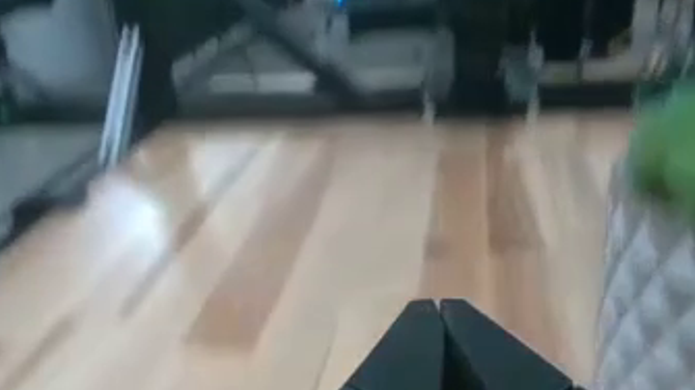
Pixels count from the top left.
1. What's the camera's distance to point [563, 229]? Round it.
0.47 m.
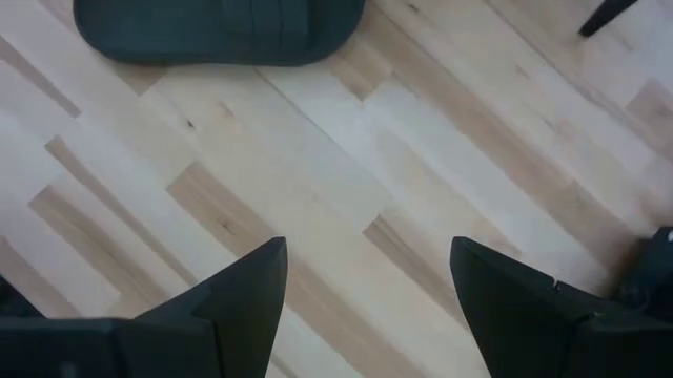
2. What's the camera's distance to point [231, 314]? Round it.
0.06 m.
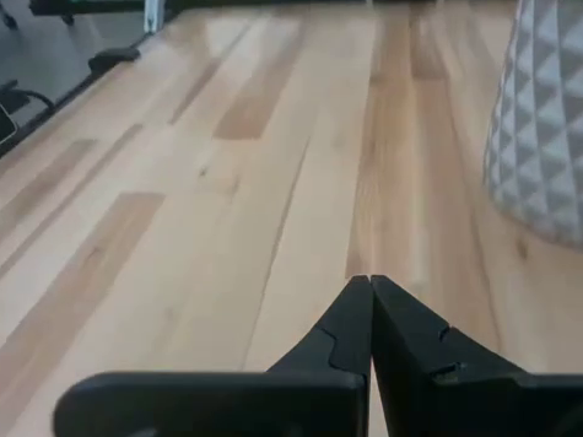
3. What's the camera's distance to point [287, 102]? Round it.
0.40 m.
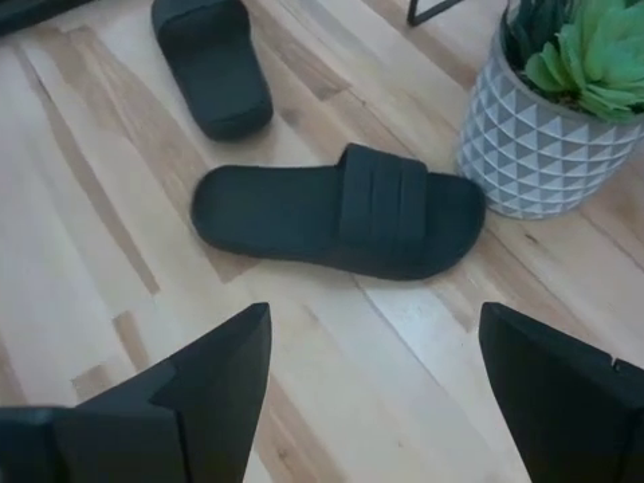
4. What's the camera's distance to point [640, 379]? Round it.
0.07 m.
